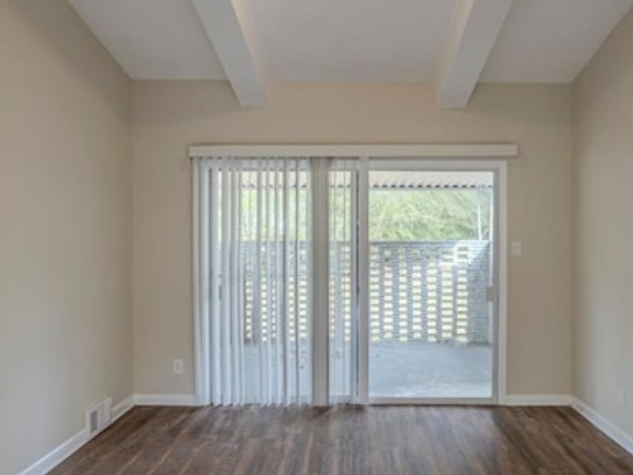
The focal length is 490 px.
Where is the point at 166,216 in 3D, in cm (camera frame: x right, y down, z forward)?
(-124, -18, 427)

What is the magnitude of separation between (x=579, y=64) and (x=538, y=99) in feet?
1.31

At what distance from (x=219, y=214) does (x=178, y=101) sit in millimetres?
1019

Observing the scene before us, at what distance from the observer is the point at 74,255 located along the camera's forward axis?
11.3 ft

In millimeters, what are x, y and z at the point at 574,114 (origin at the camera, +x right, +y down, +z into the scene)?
(2177, -1038, 3912)

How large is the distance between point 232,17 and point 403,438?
9.90 feet

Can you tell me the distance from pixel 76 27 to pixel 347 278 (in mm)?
2655

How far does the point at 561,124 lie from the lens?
3.97m

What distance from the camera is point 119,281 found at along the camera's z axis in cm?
407

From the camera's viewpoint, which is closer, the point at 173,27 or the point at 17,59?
the point at 17,59

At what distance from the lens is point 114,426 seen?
150 inches

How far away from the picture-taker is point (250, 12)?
131 inches

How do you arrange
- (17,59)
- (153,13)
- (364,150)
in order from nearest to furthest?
(17,59) → (153,13) → (364,150)

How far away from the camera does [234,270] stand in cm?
416

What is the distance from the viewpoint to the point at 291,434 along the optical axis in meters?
3.49

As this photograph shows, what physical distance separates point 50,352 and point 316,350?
75.7 inches

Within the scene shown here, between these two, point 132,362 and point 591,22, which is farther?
point 132,362

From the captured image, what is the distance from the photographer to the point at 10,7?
112 inches

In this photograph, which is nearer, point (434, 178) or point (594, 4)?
point (594, 4)

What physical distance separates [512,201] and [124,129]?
129 inches

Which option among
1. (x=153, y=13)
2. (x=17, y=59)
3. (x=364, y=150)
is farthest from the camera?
(x=364, y=150)

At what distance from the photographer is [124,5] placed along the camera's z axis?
3.37 metres

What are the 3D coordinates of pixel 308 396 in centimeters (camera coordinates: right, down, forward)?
(-5, 135, 410)
